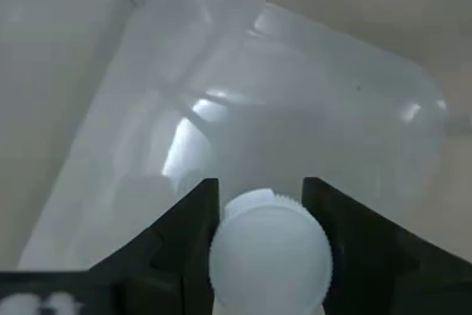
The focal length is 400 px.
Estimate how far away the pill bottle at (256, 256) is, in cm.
7.8
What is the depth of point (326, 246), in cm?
7.8
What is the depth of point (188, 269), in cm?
6.3
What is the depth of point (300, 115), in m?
0.141
